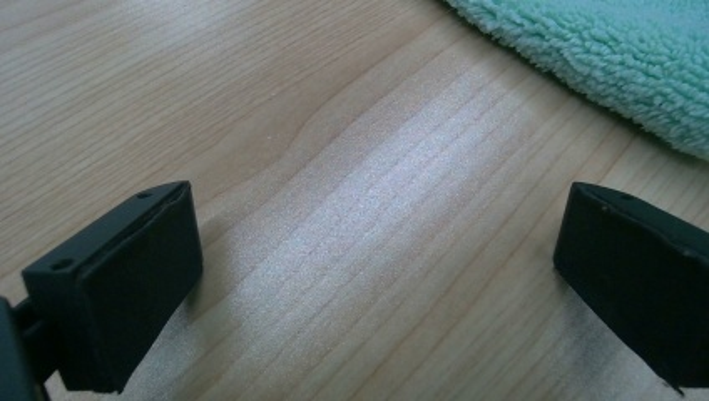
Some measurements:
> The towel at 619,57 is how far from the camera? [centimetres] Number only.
11
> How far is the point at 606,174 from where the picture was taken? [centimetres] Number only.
11
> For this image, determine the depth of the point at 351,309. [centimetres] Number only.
9
